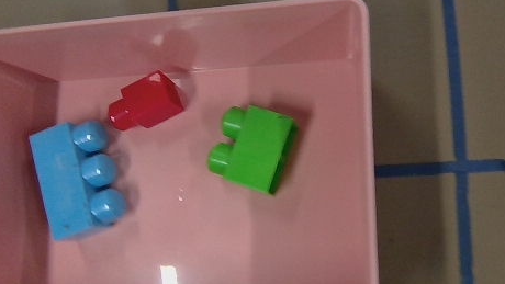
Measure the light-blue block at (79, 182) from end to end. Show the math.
True span: about 9.4 cm
Endpoints: (64, 123), (91, 229)
Span in the image = sqrt((91 - 64)^2 + (229 - 123)^2) = 109 px
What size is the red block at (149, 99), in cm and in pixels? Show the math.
True span: about 6.3 cm
Endpoints: (110, 120), (175, 87)
Span in the image = sqrt((175 - 110)^2 + (120 - 87)^2) = 73 px
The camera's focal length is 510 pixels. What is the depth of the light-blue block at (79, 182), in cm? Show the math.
Depth = focal length * true span / span in the image = 510 * 9.4 / 109 = 44.0 cm
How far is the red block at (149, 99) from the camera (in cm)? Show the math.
Depth = focal length * true span / span in the image = 510 * 6.3 / 73 = 44.0 cm
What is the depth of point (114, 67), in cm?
44.9
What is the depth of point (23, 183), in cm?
46.7
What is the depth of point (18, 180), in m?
0.460
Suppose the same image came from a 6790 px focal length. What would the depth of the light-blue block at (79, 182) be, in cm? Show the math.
Depth = focal length * true span / span in the image = 6790 * 9.4 / 109 = 585.6 cm
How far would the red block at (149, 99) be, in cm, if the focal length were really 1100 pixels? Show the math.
Depth = focal length * true span / span in the image = 1100 * 6.3 / 73 = 94.9 cm
